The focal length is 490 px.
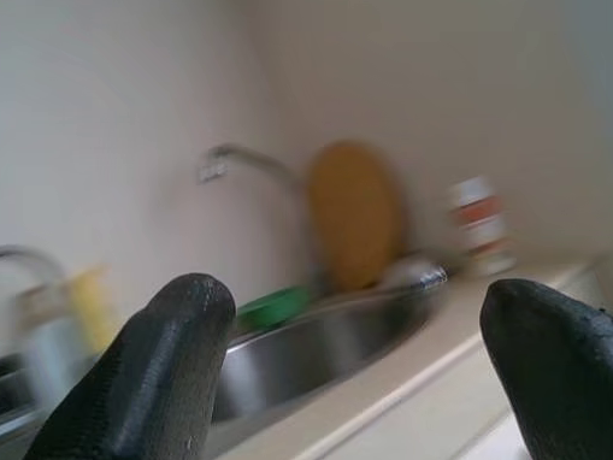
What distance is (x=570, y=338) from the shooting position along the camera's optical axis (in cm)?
7.0

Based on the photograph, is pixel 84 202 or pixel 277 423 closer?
pixel 277 423

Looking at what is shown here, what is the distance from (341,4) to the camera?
2.918ft

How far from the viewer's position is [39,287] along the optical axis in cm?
78.1

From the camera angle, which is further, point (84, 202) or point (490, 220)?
point (84, 202)

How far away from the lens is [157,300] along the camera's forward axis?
8.6 centimetres

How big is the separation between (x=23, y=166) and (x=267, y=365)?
0.53m

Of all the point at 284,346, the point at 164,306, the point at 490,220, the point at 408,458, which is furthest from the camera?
the point at 284,346

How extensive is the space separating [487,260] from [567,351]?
0.64 metres

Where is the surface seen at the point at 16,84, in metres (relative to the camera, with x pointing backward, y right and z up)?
(-0.851, -0.491, 0.245)

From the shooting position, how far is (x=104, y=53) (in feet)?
3.00

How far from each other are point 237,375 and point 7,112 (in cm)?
58.4

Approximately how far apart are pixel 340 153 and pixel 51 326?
1.882 ft

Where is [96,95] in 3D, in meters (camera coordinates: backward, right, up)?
(-0.896, -0.375, 0.240)

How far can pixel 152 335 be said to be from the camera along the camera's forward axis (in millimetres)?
72

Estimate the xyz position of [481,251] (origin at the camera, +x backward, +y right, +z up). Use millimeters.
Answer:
(-681, 246, -30)

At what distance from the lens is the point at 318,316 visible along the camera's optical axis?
0.85 metres

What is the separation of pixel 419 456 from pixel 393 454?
0.03 m

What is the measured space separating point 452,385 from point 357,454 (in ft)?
0.39

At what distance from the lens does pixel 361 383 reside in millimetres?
446

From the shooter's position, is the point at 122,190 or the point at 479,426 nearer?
the point at 479,426

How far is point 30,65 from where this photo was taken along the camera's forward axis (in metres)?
0.86

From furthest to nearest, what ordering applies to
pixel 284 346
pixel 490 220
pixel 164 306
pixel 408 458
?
pixel 284 346, pixel 490 220, pixel 408 458, pixel 164 306
